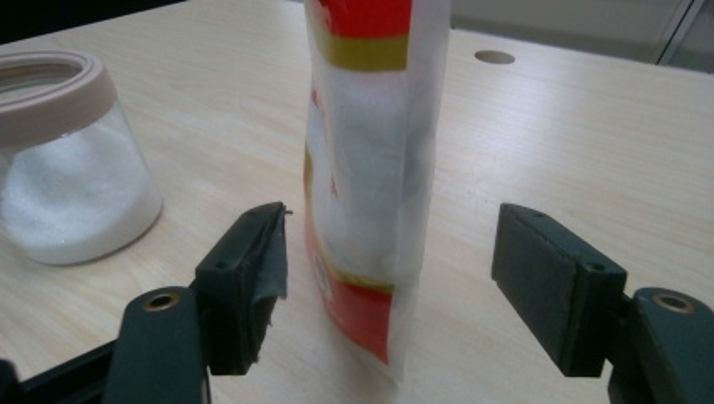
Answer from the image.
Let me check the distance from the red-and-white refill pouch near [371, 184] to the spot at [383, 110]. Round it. 2 cm.
